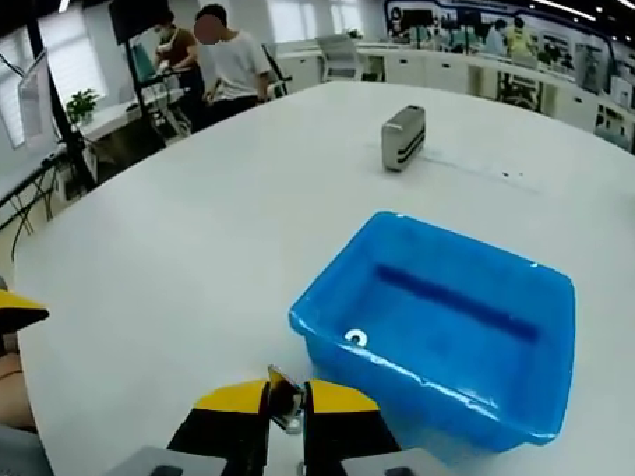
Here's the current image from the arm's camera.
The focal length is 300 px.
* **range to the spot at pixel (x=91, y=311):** 0.232 metres
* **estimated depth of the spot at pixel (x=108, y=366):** 0.184 metres
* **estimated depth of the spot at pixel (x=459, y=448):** 0.129 metres
